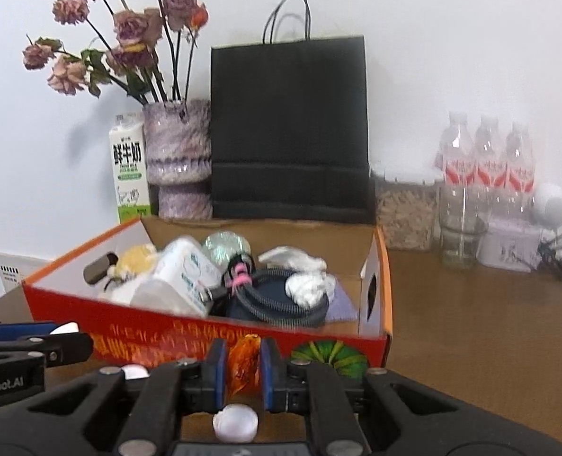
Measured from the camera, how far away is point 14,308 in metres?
0.361

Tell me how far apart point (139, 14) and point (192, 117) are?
0.204 m

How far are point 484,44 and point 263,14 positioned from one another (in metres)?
0.410

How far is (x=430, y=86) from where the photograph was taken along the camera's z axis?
0.551 m

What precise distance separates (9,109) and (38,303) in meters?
0.913

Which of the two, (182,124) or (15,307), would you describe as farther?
(182,124)

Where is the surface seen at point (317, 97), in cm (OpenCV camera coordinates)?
(5.8, -19.6, 50.3)

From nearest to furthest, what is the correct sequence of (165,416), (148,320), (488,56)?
(165,416) → (148,320) → (488,56)

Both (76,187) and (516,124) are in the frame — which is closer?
(516,124)

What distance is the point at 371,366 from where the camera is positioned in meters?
0.213

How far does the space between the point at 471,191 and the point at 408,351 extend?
330mm

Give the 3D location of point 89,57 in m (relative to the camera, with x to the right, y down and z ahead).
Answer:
(-0.339, -0.325, 0.523)

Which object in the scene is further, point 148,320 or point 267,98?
point 267,98

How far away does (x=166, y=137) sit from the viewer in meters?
0.567

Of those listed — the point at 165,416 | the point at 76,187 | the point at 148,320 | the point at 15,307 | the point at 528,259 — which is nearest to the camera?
the point at 165,416

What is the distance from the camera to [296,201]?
0.560m

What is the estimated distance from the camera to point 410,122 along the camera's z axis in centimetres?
58.2

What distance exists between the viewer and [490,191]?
51.7 cm

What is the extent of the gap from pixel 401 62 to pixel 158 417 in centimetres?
64.1

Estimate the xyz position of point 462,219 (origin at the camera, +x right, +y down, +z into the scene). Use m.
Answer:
(0.280, -0.018, 0.490)

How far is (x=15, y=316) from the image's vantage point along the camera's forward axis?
34.1cm

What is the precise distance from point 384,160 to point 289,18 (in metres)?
0.316

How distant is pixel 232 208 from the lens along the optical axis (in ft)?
1.931
